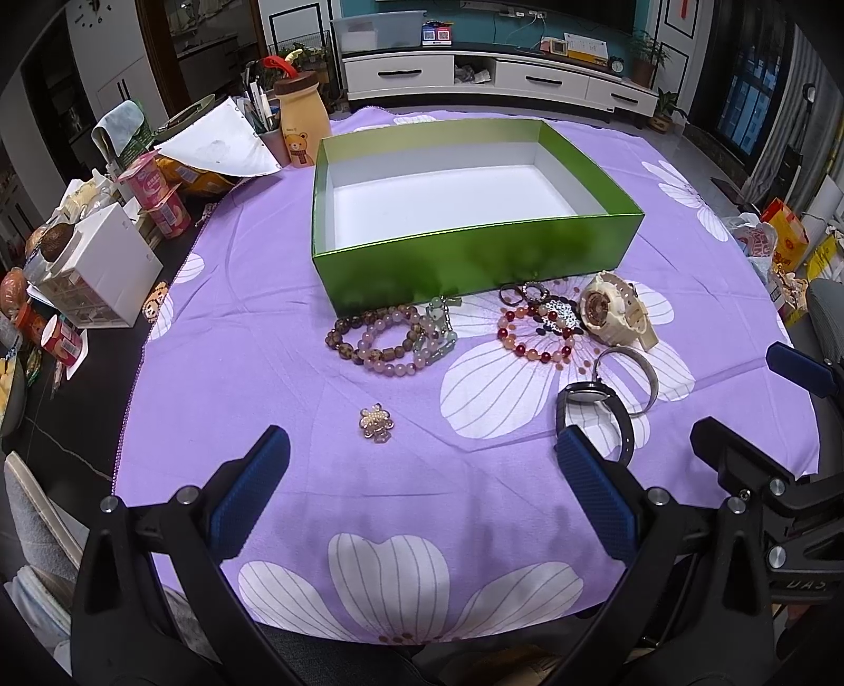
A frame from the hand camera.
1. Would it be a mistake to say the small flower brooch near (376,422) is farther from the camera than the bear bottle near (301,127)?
yes
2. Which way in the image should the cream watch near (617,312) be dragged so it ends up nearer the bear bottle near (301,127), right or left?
left
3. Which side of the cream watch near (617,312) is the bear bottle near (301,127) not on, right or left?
right
